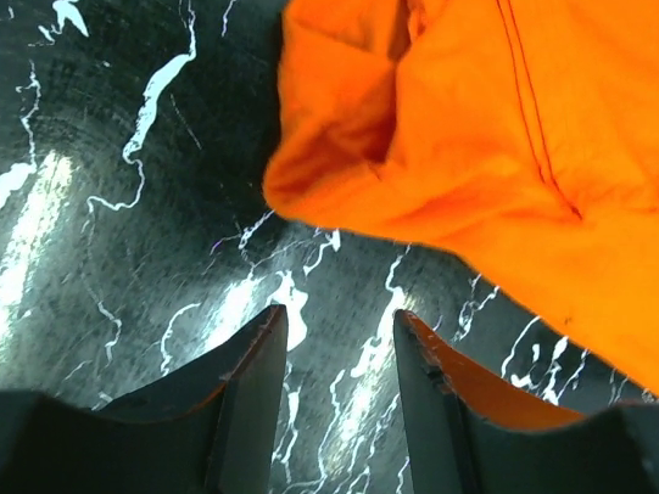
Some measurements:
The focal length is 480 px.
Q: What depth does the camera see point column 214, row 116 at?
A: Roughly 0.199 meters from the viewpoint.
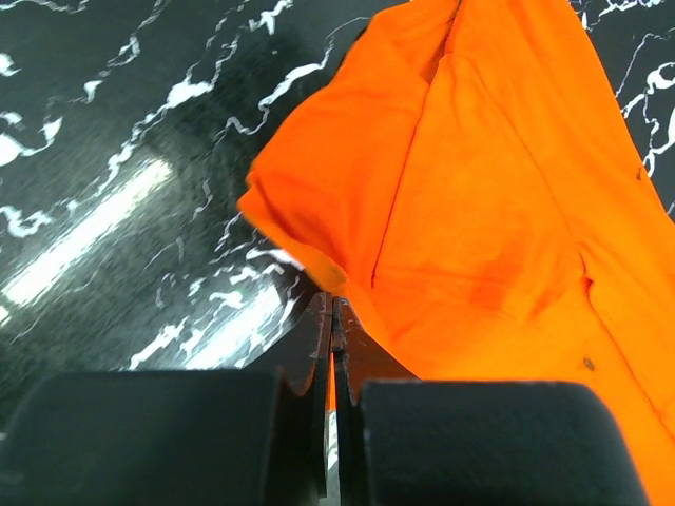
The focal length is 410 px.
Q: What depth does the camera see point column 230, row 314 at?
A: Roughly 0.283 meters from the viewpoint.
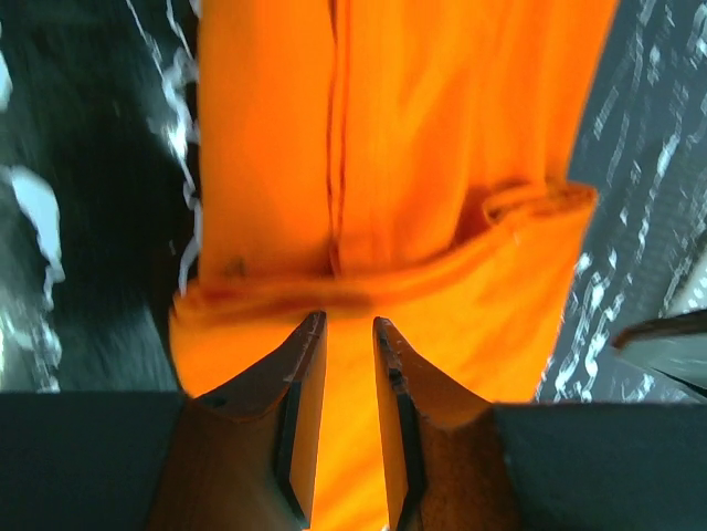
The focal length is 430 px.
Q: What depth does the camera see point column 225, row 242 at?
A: Roughly 0.145 meters from the viewpoint.
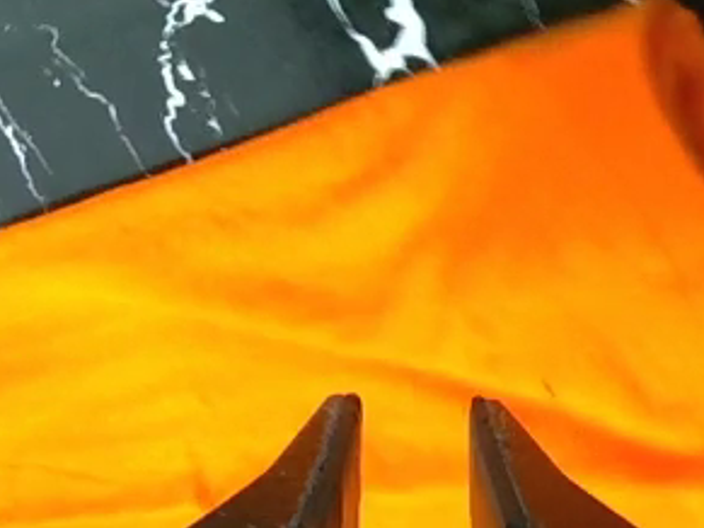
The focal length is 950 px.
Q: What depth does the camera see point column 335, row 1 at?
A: Roughly 0.192 meters from the viewpoint.
